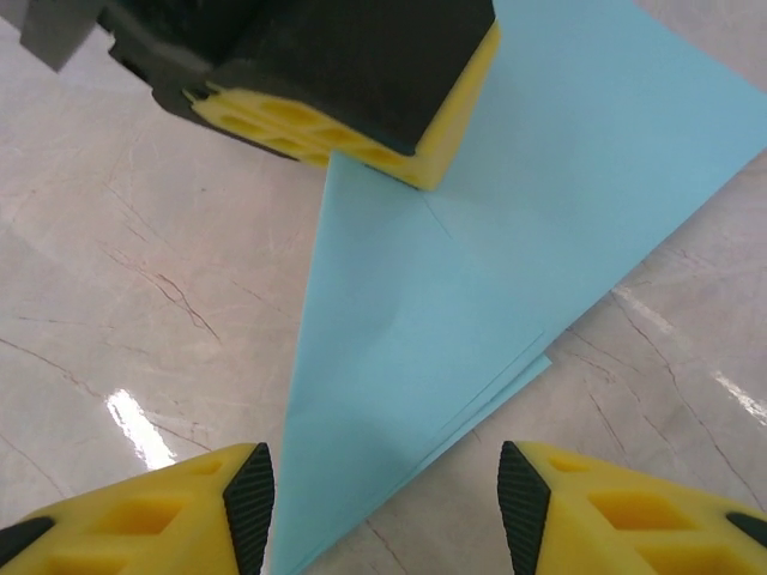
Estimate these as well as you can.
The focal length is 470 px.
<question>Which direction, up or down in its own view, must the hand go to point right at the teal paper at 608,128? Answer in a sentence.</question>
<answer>Go up to aim at the teal paper at 608,128.</answer>
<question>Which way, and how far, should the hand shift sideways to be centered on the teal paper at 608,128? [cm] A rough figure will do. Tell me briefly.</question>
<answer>About 7 centimetres right.</answer>
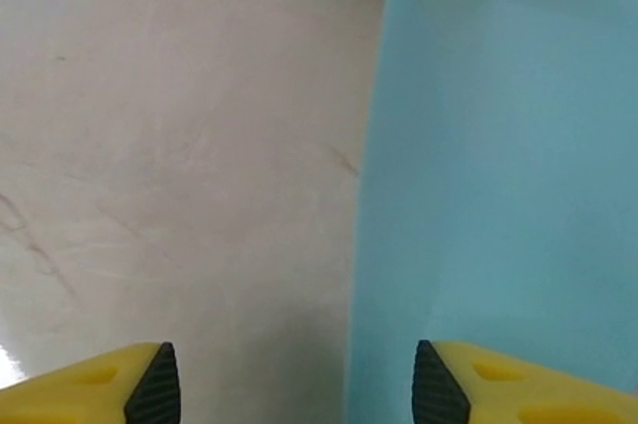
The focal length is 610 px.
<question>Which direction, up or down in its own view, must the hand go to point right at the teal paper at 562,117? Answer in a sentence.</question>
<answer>Go up to aim at the teal paper.</answer>
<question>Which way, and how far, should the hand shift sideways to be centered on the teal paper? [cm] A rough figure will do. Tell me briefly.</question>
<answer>About 6 centimetres right.</answer>
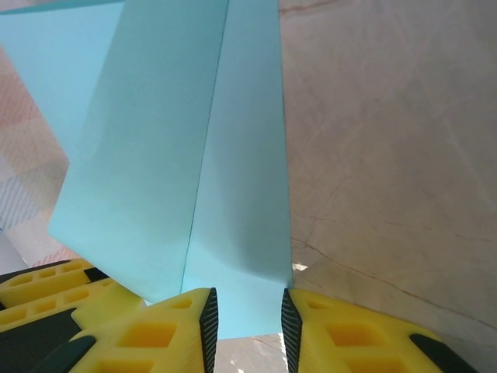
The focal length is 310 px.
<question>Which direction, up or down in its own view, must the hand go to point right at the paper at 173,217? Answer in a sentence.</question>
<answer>Go up to aim at the paper at 173,217.</answer>
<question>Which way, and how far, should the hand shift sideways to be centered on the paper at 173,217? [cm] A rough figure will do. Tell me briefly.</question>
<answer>About 3 centimetres left.</answer>
